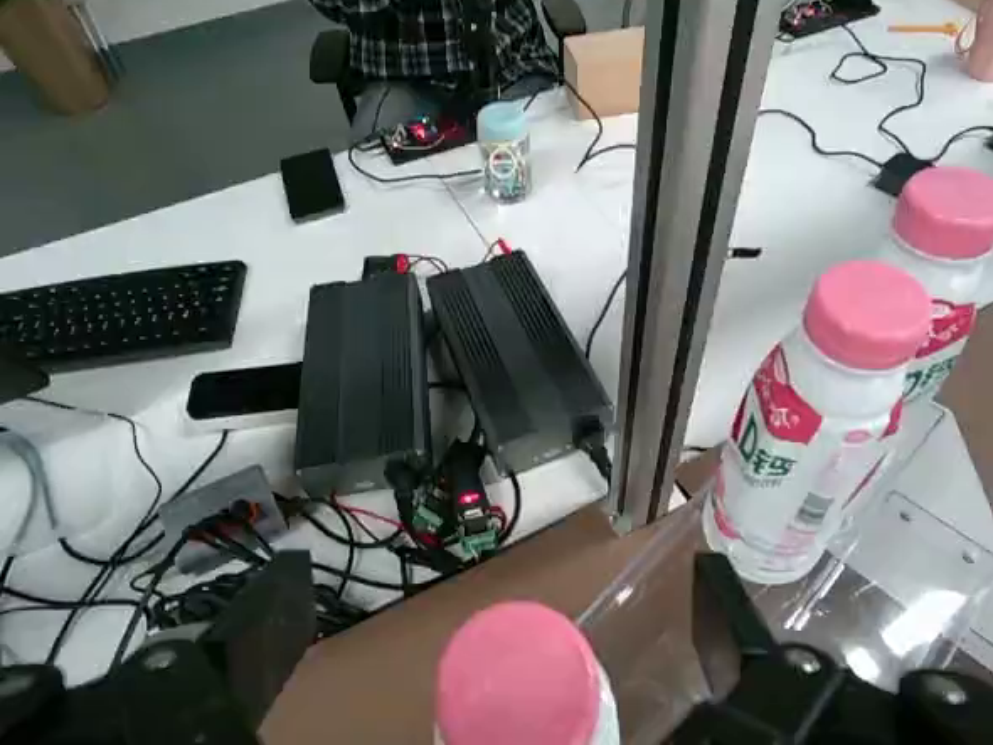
Prompt: How far left or right should I steer the arm to line up with the metal post at x=690, y=190 (cm)? Just the number. Positive means left.
Response: -7.4

Prompt: For the hand to aim right at the metal post at x=690, y=190, up or down according to its camera?
Response: up

Prompt: What forward advance puts the fingertips level with the metal post at x=690, y=190 (cm)? Just the number.
Response: 16.0

